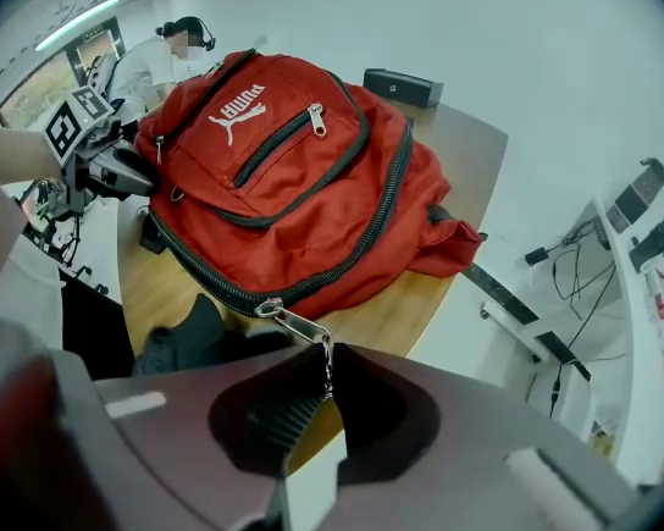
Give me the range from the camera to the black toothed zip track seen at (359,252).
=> I'd say 142mm.
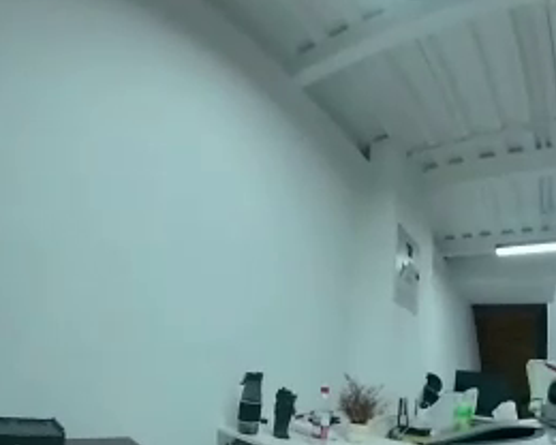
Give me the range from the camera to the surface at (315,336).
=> I'd say 1675mm.
